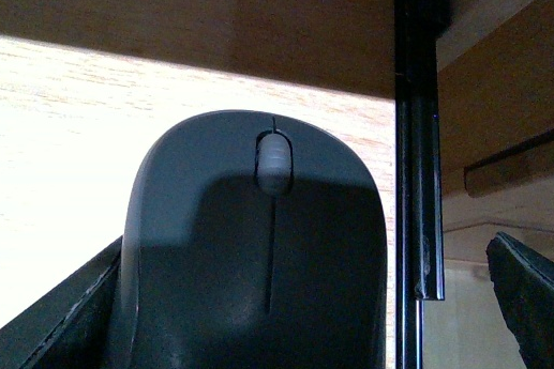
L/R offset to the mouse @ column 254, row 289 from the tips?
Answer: Left 1.2cm
